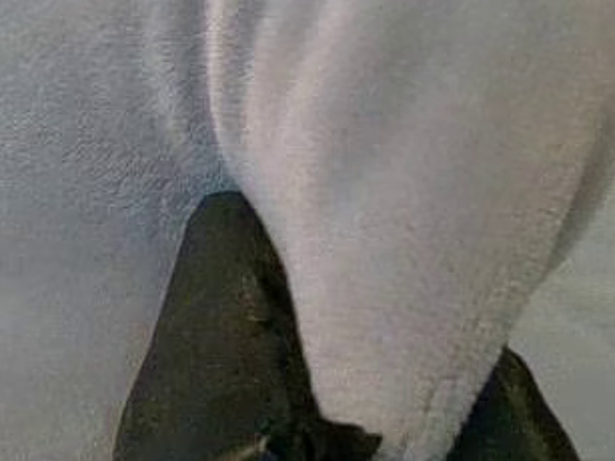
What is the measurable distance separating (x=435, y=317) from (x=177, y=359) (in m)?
0.021

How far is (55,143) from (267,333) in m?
0.046

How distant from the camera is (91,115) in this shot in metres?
0.097

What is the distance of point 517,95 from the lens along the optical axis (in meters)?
0.070

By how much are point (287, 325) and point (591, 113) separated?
3.3 centimetres

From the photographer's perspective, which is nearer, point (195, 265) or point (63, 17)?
point (195, 265)

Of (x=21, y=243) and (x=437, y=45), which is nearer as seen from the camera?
(x=437, y=45)

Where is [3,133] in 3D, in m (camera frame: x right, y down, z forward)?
(-0.038, -0.012, 0.098)

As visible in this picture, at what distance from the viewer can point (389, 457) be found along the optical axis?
2.51 inches

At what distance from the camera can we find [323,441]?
0.203 feet

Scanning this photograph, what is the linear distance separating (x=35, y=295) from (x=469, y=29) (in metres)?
0.058

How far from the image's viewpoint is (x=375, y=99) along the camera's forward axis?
0.072 m

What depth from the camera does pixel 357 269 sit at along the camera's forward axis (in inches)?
2.68

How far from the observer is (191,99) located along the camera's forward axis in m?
0.093

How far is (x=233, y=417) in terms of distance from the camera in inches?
2.40

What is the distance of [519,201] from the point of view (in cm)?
6.8

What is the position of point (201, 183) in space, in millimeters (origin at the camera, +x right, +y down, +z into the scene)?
(-12, -5, 93)

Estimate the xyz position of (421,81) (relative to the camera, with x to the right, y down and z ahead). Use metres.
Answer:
(0.010, -0.013, 0.071)

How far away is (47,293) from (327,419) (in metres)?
0.045

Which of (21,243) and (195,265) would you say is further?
(21,243)
